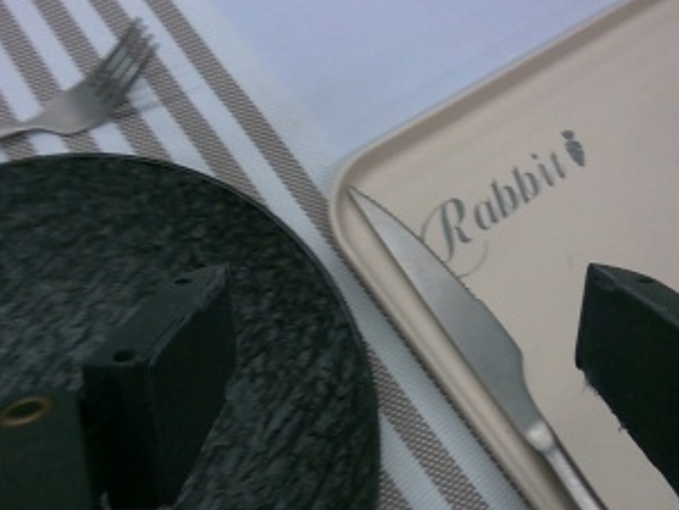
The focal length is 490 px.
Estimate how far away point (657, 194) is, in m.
0.23
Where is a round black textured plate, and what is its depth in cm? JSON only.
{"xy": [39, 241], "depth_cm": 18.1}
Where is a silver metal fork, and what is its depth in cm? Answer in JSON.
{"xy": [82, 106], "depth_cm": 22.0}
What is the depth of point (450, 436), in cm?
18.3
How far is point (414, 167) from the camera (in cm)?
22.1
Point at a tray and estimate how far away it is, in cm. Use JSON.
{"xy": [641, 153], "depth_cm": 23.8}
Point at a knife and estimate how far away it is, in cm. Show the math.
Location: (473, 329)
Endpoints: (471, 365), (509, 337)
Size in pixels = sqrt((509 - 471)^2 + (365 - 337)^2) = 47 px
Real size ≈ 2.0 cm
Depth = focal length * real size / size in pixels = 490 * 2.0 / 47 = 20.9 cm
